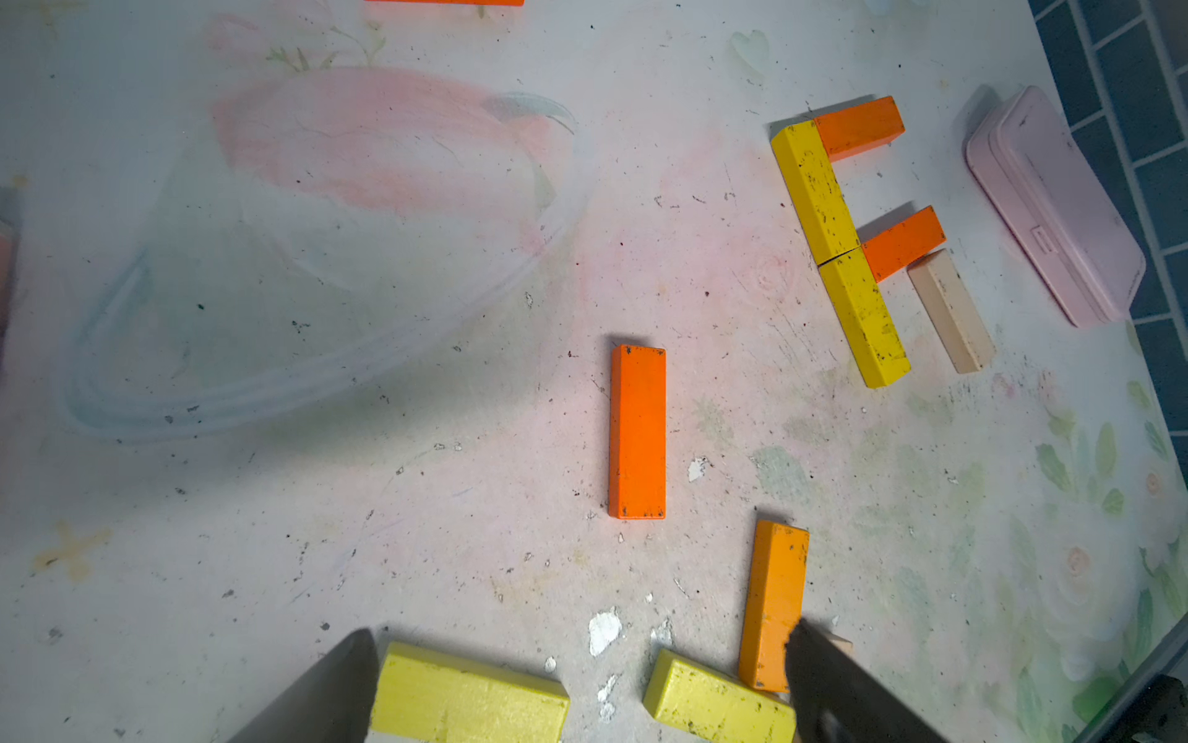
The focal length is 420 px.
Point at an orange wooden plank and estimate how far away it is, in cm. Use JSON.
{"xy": [913, 238], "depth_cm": 30.7}
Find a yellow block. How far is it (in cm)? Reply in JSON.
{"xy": [443, 698], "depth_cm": 18.6}
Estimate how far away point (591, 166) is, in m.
0.249
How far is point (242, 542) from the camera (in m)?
0.181
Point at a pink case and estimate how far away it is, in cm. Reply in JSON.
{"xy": [1024, 158], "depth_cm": 33.5}
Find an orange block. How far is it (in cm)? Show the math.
Pixel: (637, 364)
Opposite edges: (611, 432), (666, 432)
Span in pixels = 666 - 611 = 55 px
Actual span ~ 3.1 cm
Distance = focal length * actual span / span in pixels = 420 * 3.1 / 55 = 23.7 cm
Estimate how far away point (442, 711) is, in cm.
18.5
